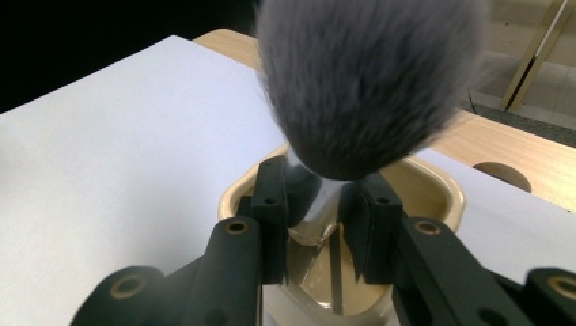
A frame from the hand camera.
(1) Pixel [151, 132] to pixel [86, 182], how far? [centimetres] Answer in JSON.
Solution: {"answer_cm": 8.6}
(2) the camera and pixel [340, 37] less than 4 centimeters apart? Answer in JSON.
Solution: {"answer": false}
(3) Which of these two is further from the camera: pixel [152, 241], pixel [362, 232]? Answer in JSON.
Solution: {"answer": "pixel [152, 241]"}
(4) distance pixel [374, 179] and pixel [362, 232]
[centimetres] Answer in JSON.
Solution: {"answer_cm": 1.7}
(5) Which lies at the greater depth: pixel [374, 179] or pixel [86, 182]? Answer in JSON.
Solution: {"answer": "pixel [86, 182]"}
